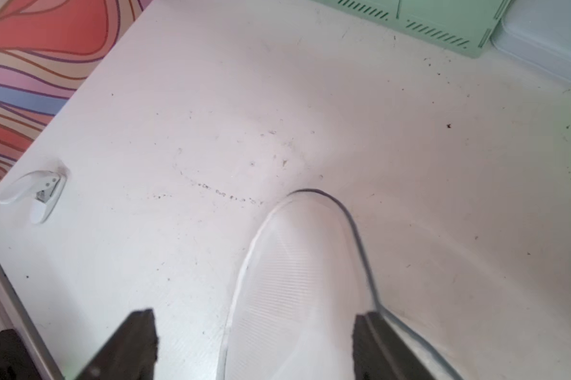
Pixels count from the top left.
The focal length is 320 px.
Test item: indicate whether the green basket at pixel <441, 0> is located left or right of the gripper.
It's right for the green basket at pixel <441, 0>.
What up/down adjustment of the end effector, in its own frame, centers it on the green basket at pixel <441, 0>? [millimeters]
For the arm to point straight at the green basket at pixel <441, 0>, its up/down shift in the gripper's frame is 69 millimeters up.
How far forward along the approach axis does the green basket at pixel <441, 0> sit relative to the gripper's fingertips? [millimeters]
The green basket at pixel <441, 0> is 251 millimeters ahead.
